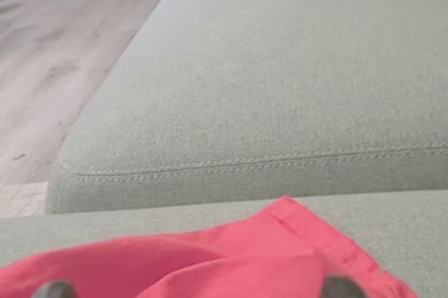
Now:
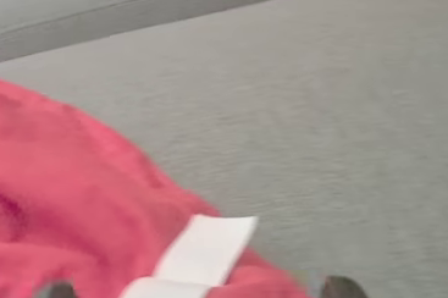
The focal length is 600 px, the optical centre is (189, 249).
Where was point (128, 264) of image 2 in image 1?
out of view
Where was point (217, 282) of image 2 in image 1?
out of view
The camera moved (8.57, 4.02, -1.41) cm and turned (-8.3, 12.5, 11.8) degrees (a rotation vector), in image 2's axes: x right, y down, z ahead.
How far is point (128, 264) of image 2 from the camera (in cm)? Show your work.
Same point in image 1: out of view, so can't triangulate
Depth ≈ 21.6 cm
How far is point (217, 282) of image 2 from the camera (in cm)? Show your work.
Same point in image 1: out of view, so can't triangulate
Depth ≈ 18.7 cm
